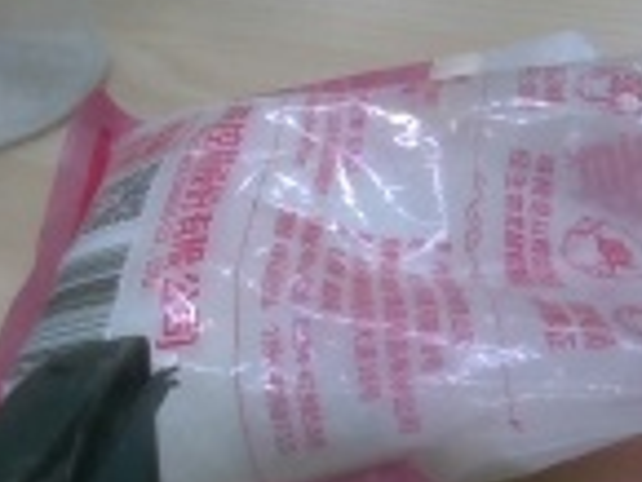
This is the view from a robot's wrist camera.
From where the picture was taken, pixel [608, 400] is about 14.8 centimetres away.
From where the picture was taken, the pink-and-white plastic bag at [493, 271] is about 18.6 centimetres away.
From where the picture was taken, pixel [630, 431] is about 14.6 centimetres away.
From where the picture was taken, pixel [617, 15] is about 31.9 centimetres away.
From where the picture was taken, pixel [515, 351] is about 15.3 centimetres away.
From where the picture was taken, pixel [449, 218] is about 19.4 centimetres away.
